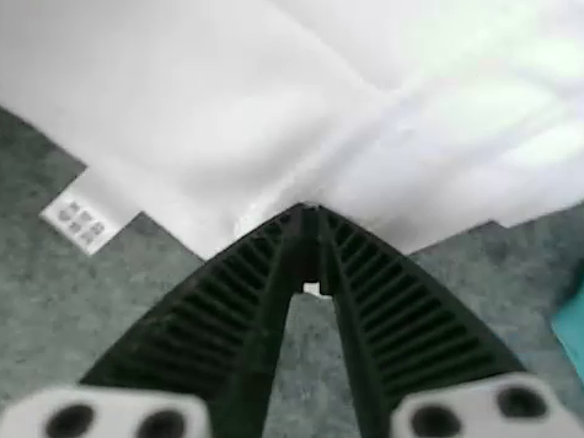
Can I get the width of the small white sewn-in label? Tell me briefly.
The small white sewn-in label measures 1.8 centimetres across.
How far is the small white sewn-in label from where the picture was taken? Use a full sentence.
Relative to the camera, the small white sewn-in label sits at a depth of 15.5 centimetres.
